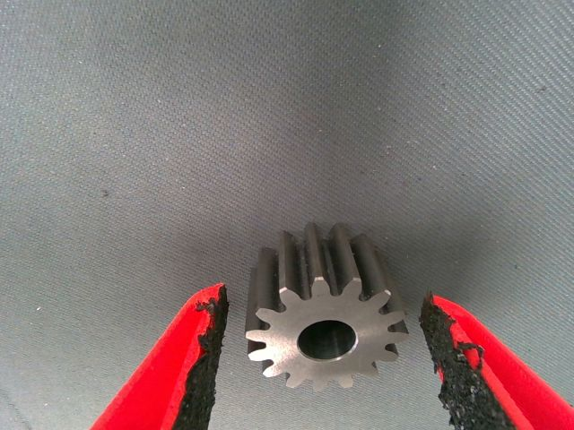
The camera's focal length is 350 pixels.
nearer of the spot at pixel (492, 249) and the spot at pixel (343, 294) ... the spot at pixel (343, 294)
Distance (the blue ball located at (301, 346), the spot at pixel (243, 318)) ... no blue ball in view
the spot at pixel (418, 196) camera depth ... 0.100 meters
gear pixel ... (324, 333)
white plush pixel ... white plush not found
